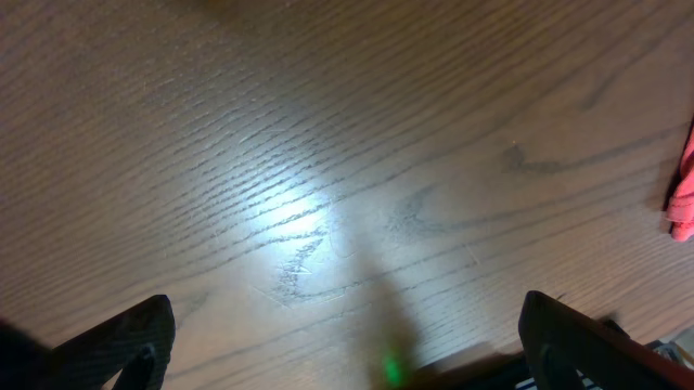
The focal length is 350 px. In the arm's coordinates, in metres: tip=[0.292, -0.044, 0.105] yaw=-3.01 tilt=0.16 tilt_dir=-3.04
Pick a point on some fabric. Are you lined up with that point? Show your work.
Fabric: pixel (680, 207)
Spot straight below the gripper: (312, 168)
Offset right in the picture: about 0.251 m
Offset up in the picture: about -0.037 m
Picture right, in the arm's axes = (cos(yaw), sin(yaw)) = (cos(-3.01), sin(-3.01)) = (-0.991, -0.131)
Picture up, in the arm's axes = (-sin(yaw), cos(yaw)) = (0.131, -0.991)
Move = offset right * picture right + offset up * picture up = 0.251 * (-0.991, -0.131) + (-0.037) * (0.131, -0.991) = (-0.254, 0.004) m
New position = tip + move = (0.292, -0.044) + (-0.254, 0.004) = (0.038, -0.040) m
Distance to move = sqrt((-0.254)^2 + 0.004^2) = 0.254 m
Lined up (within 0.02 m)? 0.254 >= 0.02, so no
